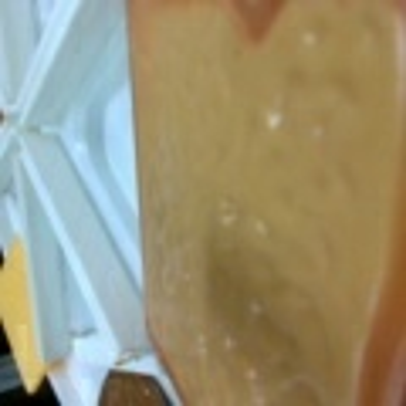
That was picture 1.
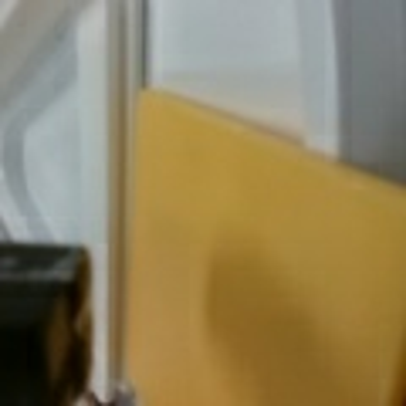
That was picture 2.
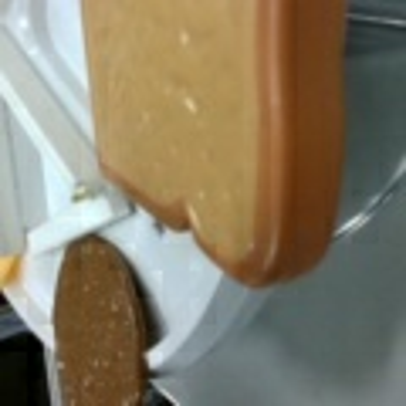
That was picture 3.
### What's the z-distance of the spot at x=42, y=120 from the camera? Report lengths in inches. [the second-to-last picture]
5.1 inches.

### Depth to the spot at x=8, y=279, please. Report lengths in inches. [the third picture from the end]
10.4 inches.

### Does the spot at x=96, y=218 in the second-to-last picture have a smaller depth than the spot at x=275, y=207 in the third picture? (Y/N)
N.

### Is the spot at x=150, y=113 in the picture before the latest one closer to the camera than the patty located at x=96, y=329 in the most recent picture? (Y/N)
Y.

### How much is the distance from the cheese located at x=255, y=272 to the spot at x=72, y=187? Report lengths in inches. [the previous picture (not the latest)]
2.9 inches.

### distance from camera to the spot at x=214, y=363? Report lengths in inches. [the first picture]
3.1 inches.

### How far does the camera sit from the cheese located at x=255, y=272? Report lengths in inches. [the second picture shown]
2.5 inches.

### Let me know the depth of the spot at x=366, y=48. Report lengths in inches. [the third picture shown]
6.8 inches.

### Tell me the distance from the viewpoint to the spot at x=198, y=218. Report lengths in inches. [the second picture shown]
3.0 inches.

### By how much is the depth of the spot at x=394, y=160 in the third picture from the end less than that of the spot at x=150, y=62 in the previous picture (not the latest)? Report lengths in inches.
2.0 inches.

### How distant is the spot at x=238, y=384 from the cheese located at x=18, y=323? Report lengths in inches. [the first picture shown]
8.3 inches.

